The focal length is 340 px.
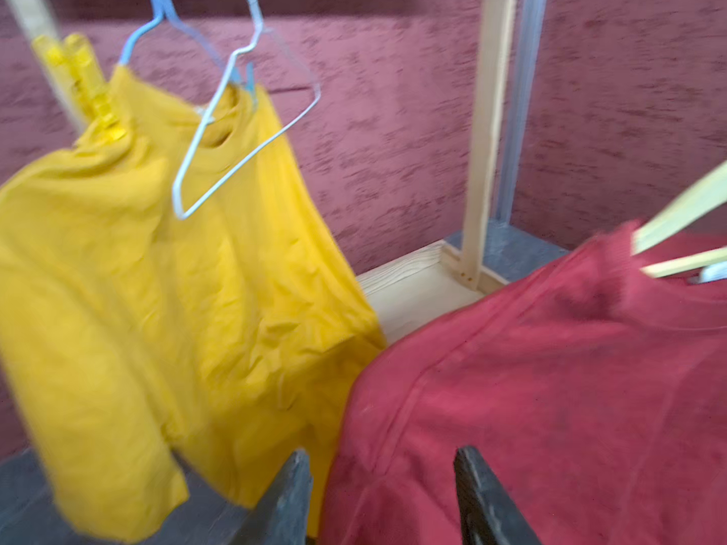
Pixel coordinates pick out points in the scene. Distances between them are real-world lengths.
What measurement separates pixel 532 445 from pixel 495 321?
0.316ft

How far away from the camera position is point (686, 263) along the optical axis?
15.5 centimetres

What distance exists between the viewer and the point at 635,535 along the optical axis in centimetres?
21.8

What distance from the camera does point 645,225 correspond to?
144 millimetres

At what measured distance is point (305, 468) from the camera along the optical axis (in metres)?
0.089

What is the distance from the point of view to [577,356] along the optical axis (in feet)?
0.558

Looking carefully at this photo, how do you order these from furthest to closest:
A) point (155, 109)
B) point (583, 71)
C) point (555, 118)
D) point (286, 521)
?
point (555, 118), point (583, 71), point (155, 109), point (286, 521)

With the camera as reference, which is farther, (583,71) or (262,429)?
(583,71)

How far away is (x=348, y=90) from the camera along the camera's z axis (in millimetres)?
591

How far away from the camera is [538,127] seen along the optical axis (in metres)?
0.829

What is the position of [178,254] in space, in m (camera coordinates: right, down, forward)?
(-0.161, -0.015, 0.311)

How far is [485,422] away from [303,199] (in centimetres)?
40.4

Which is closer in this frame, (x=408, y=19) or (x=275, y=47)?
(x=275, y=47)

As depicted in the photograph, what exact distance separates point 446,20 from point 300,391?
673 mm

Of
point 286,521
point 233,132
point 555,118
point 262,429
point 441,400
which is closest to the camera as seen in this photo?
point 286,521

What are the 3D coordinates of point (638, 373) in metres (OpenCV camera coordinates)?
(0.164, 0.056, 0.193)

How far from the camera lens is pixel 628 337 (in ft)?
0.540

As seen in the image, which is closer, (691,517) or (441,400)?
(441,400)

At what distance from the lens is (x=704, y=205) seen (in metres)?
0.135

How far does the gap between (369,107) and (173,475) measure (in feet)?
1.901

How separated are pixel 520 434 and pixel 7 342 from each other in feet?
0.936

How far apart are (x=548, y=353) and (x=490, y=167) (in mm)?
483

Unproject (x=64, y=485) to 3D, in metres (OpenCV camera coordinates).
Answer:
(-0.193, 0.129, 0.234)
